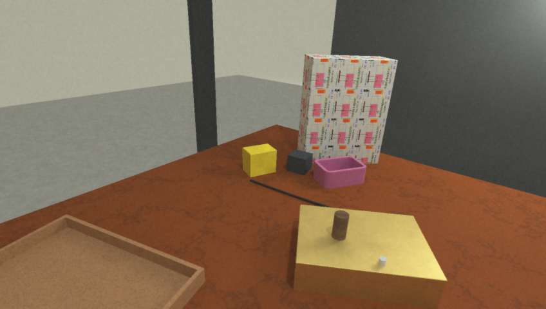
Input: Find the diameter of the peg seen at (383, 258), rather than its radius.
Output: 7 mm
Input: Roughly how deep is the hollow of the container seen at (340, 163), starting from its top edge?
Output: 27 mm
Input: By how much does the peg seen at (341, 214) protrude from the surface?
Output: 30 mm
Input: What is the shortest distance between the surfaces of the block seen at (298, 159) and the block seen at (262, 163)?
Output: 23 mm
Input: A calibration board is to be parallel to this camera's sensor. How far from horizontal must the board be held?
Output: 67 degrees
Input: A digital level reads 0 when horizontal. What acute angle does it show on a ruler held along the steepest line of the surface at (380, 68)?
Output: 90 degrees
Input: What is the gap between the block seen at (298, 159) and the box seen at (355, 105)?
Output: 9 mm
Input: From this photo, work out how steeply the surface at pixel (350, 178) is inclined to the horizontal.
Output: 90 degrees
